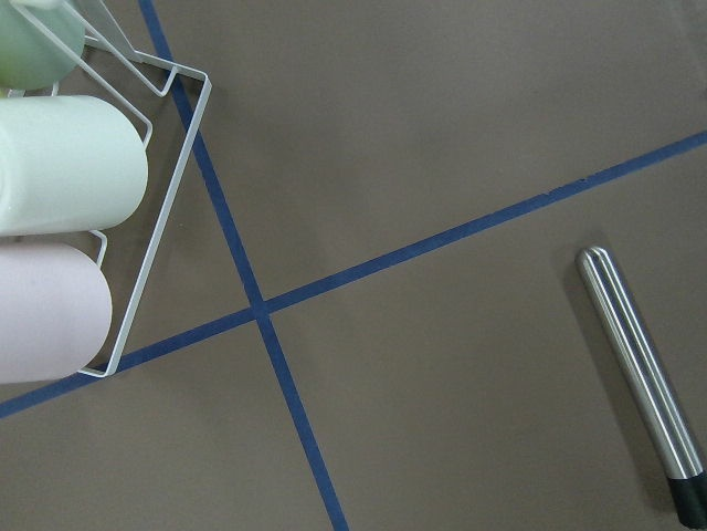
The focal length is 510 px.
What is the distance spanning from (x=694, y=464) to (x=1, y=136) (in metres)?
0.460

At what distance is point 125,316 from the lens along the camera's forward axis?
1.167ft

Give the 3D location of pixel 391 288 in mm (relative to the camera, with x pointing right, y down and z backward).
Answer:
(28, 15, -380)

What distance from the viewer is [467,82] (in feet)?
1.312

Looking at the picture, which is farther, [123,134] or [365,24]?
[365,24]

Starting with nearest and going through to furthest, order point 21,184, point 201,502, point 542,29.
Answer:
1. point 21,184
2. point 201,502
3. point 542,29

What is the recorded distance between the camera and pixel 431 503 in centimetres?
36.7

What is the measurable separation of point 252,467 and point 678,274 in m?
0.350

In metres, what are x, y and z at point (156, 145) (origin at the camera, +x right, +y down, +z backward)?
(-0.146, -0.091, -0.379)

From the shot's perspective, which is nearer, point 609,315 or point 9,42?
point 9,42

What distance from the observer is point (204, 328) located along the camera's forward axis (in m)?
0.370

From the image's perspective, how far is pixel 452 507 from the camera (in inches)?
14.45

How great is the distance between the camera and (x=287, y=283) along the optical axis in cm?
37.6

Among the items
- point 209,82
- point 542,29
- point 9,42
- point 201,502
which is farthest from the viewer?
point 542,29

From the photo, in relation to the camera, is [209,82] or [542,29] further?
[542,29]

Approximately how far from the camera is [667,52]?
1.354 ft

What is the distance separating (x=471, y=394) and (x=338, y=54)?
27.5cm

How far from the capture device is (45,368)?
0.838 ft

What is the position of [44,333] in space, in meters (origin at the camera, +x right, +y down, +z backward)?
(-0.145, 0.030, -0.240)

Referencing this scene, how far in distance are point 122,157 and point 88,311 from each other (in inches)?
3.27

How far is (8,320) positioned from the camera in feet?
0.721

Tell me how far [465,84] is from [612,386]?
0.254 meters

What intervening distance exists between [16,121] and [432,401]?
301 mm
